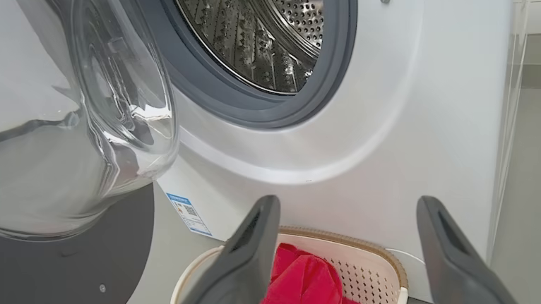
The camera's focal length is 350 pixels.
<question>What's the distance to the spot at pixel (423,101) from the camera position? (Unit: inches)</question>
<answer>12.0 in</answer>
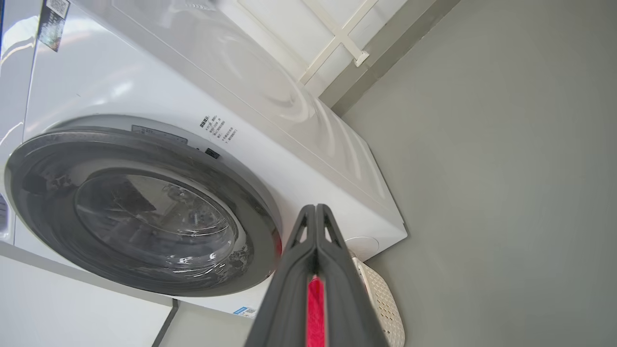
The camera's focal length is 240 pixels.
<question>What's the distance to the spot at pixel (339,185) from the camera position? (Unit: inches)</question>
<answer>17.6 in</answer>
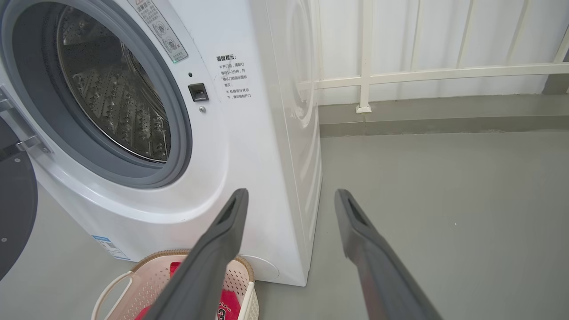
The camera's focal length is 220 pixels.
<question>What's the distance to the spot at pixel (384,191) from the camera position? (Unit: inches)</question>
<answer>30.0 in</answer>
